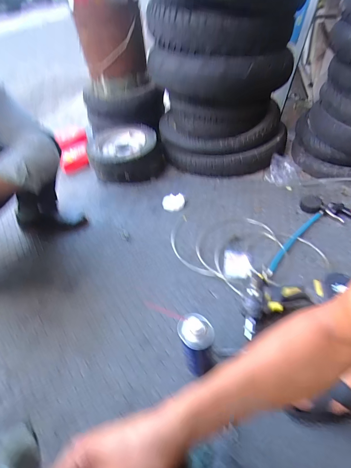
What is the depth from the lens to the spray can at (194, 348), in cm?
60.3
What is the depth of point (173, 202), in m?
1.099
